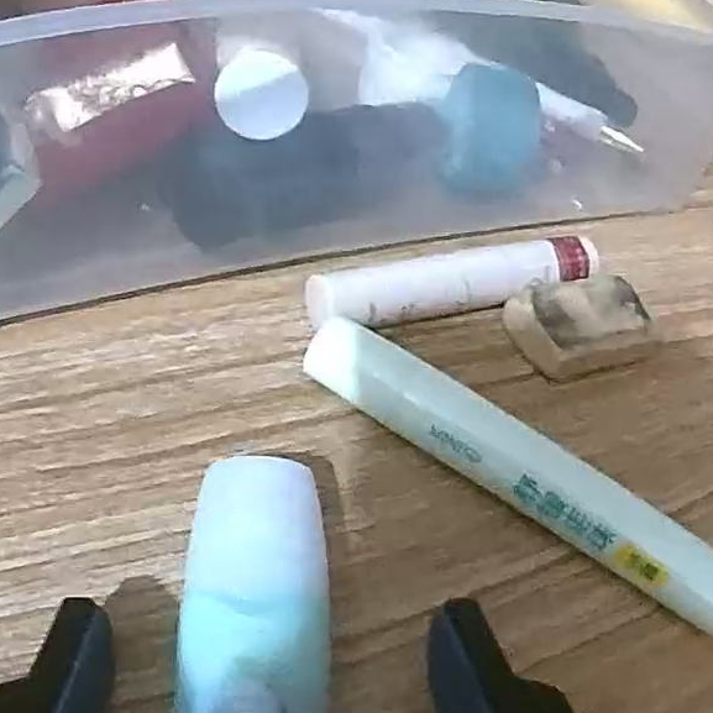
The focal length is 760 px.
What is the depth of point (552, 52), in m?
0.159
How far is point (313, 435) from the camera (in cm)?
16.1
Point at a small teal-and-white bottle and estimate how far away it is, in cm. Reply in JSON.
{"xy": [256, 573], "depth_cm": 12.0}
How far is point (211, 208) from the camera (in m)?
0.167
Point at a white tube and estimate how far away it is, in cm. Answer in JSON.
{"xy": [351, 361], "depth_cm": 15.9}
